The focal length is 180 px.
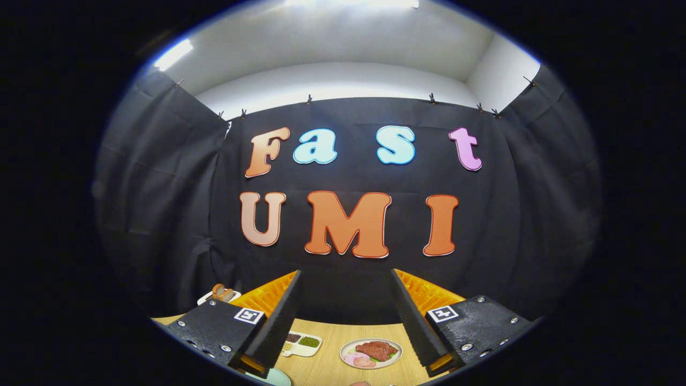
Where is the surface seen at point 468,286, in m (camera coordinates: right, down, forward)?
(0.564, 0.461, 0.571)

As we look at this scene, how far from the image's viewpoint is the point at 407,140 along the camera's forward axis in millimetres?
732

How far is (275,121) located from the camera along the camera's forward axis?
87.0cm

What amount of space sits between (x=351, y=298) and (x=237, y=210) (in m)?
0.75

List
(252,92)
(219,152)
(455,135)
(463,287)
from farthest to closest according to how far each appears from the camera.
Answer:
(252,92) → (219,152) → (455,135) → (463,287)

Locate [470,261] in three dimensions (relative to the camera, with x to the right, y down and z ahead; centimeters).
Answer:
(55.4, 31.9, 59.3)

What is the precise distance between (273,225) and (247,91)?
1.33 meters

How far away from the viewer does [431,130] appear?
0.72m

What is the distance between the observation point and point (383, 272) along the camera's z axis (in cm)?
65.0

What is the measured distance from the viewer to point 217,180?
2.662ft

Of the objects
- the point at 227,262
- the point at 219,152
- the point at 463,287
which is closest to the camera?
the point at 463,287

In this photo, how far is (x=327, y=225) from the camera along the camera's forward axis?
71.6 cm

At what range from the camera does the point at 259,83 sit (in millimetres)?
1036

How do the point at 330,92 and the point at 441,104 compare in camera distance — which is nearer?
the point at 441,104

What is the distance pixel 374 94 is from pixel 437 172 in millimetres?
650

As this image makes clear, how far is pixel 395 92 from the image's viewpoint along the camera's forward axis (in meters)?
0.85

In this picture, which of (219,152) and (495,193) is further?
(219,152)

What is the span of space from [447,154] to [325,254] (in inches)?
29.37

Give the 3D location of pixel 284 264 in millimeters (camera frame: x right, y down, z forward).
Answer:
(-284, 340, 718)

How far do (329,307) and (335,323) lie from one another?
107 millimetres

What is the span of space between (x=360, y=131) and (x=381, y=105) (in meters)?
0.23

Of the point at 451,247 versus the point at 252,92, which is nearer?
the point at 451,247

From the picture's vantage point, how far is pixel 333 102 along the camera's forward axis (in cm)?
83.7
